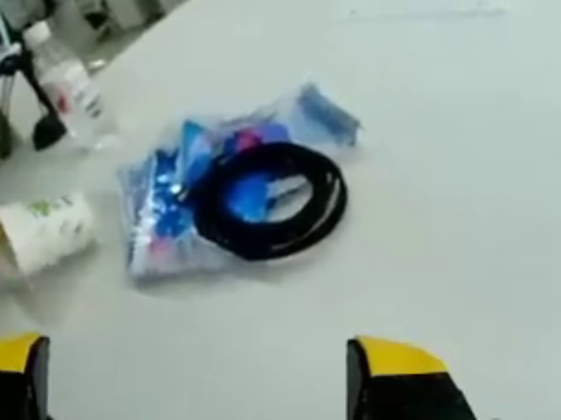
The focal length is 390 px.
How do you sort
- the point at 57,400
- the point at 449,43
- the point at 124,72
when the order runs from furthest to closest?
the point at 124,72 > the point at 449,43 > the point at 57,400

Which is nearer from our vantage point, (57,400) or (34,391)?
(34,391)

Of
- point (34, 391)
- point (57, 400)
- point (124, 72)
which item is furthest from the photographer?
point (124, 72)

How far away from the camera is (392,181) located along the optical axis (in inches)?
11.25

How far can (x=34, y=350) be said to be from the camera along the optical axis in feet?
0.278

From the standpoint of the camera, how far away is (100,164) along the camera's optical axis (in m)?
0.424

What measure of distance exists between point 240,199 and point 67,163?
0.983 feet

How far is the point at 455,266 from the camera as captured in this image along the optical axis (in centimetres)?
22.3

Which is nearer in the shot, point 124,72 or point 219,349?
point 219,349

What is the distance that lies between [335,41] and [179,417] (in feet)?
1.476

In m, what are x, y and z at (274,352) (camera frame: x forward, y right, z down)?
(0.219, 0.000, 0.083)

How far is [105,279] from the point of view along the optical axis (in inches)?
11.53

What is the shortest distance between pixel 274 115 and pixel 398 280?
208mm

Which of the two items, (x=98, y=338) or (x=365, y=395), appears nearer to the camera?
(x=365, y=395)

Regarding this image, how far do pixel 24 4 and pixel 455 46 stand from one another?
498.3cm

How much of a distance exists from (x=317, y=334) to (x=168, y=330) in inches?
3.90

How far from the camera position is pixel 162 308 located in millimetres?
260

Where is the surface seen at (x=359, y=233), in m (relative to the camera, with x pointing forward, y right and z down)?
(0.263, 0.054, 0.016)

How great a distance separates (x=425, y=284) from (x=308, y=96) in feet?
0.695

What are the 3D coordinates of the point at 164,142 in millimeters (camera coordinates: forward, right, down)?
(413, -127, -74)

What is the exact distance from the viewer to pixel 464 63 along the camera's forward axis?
358 mm

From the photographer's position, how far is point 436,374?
3.29 inches

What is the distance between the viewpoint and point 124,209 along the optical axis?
346mm
